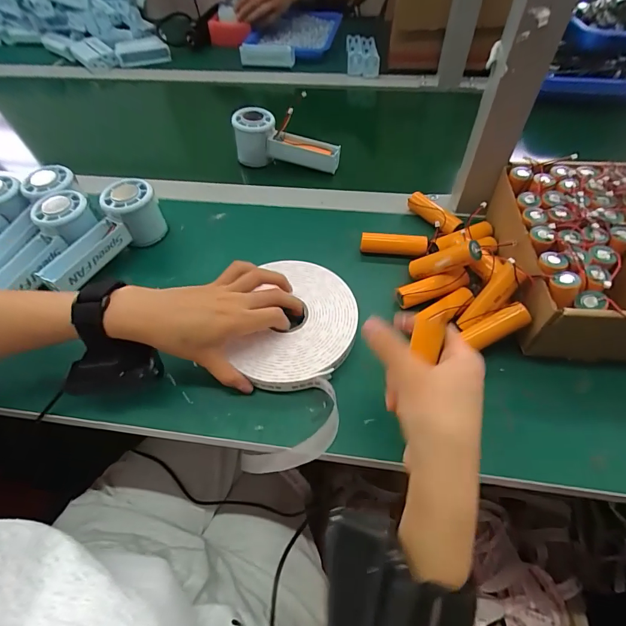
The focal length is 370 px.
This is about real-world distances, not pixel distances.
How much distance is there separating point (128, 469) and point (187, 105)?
0.846 m

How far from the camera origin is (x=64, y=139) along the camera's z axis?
1091 millimetres

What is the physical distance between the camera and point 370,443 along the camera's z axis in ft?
0.996

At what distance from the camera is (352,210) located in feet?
1.545

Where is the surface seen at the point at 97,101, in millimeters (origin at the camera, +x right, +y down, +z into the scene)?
(-567, -557, 980)

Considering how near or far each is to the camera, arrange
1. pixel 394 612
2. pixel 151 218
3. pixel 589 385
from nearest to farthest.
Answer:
1. pixel 394 612
2. pixel 589 385
3. pixel 151 218

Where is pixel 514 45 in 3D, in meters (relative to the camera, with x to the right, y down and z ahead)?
(0.167, -0.221, 0.308)

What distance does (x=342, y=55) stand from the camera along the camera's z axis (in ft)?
2.317

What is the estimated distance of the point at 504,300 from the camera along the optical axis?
329 millimetres

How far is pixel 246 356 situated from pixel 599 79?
0.680m

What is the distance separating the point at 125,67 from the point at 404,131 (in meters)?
0.561

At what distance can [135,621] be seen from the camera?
188 millimetres

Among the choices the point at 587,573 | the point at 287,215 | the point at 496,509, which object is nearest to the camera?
the point at 287,215

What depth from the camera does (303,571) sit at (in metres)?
0.432

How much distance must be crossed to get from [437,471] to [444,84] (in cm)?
65.7

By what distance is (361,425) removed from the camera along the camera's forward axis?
0.313 meters

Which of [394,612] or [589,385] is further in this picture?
[589,385]

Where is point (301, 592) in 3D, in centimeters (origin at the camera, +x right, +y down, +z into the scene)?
(-1.2, 31.3, 41.6)

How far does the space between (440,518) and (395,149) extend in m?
0.737

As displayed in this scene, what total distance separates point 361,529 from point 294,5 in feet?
3.241

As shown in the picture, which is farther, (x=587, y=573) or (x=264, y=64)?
(x=587, y=573)

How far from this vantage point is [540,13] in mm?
288

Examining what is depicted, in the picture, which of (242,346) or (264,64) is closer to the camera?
(242,346)
